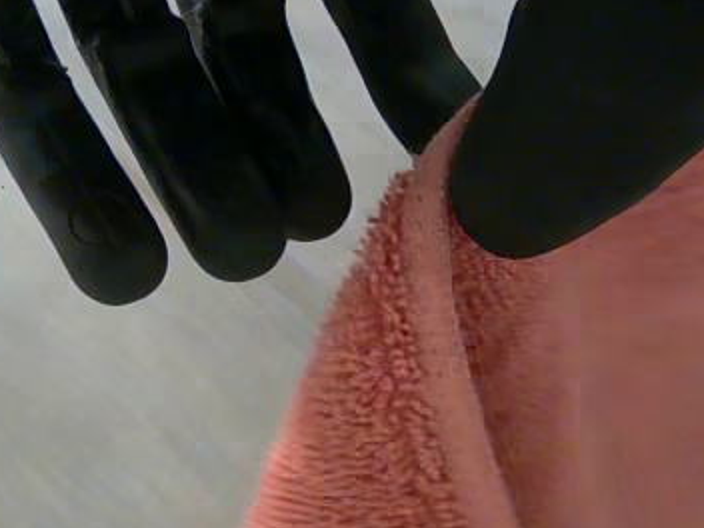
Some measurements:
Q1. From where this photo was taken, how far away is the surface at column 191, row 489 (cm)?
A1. I'd estimate 59.1cm.

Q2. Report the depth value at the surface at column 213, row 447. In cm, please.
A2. Around 60.6cm.

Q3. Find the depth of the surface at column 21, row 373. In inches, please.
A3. Roughly 23.9in.

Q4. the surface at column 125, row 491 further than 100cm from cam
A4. No

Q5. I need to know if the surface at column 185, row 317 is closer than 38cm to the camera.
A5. No

